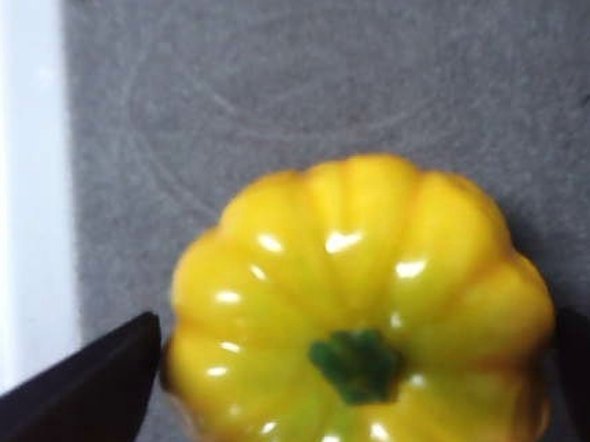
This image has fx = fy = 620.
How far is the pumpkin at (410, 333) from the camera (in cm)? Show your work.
Real size: about 6.9 cm
Opposite edges: (173, 333), (550, 333)
Size in pixels = 550 - 173 = 377 px
Depth = focal length * real size / size in pixels = 620 * 6.9 / 377 = 11.3 cm
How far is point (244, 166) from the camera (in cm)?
17.1
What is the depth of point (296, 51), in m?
0.175
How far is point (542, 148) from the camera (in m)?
0.170
